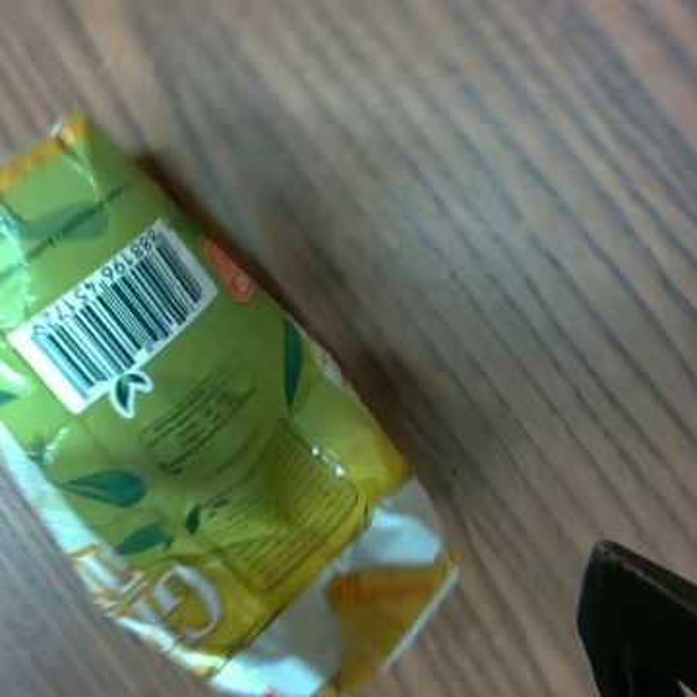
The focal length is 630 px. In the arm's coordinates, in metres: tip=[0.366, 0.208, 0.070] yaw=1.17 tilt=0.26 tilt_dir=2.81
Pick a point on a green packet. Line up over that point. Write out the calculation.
Green packet: at (208, 467)
Going straight down, the gripper lands at: (275, 491)
Error right in the picture ≈ -0.014 m
Error up in the picture ≈ 0.005 m
Picture right, in the arm's axes = (cos(yaw), sin(yaw)) = (cos(1.17), sin(1.17)) = (0.390, 0.921)
Picture up, in the arm's axes = (-sin(yaw), cos(yaw)) = (-0.921, 0.390)
Move = error right * picture right + error up * picture up = -0.014 * (0.390, 0.921) + 0.005 * (-0.921, 0.390) = (-0.010, -0.011) m
Goal = tip + move = (0.366, 0.208) + (-0.010, -0.011) = (0.356, 0.197) m
Distance to move = sqrt((-0.010)^2 + (-0.011)^2) = 0.015 m
Lined up before moving (within 0.02 m)? 0.015 < 0.02, so yes
